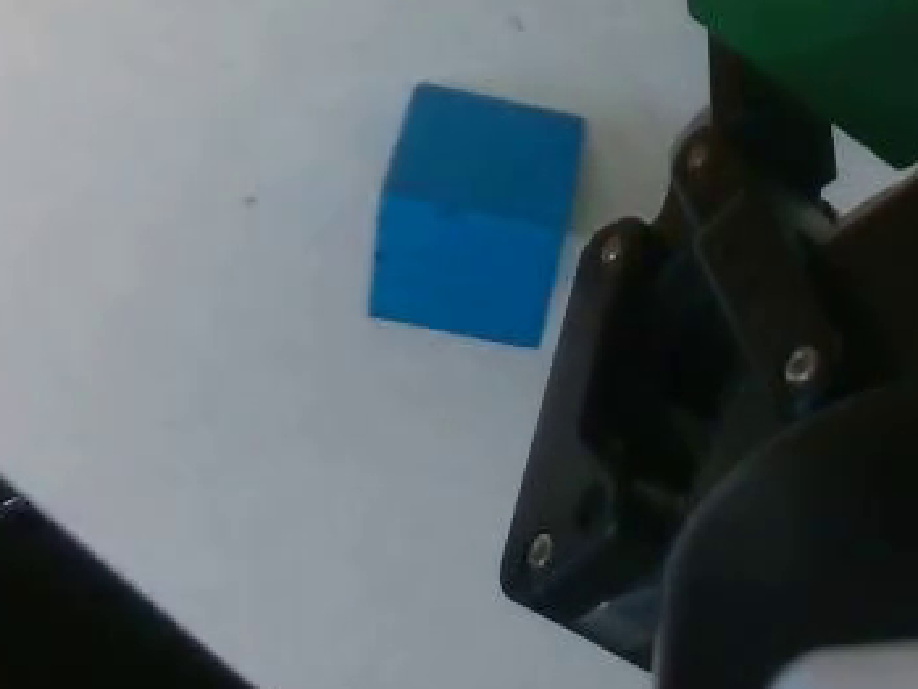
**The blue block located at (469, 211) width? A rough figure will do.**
5 cm

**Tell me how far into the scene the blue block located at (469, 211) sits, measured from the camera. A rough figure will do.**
42 cm

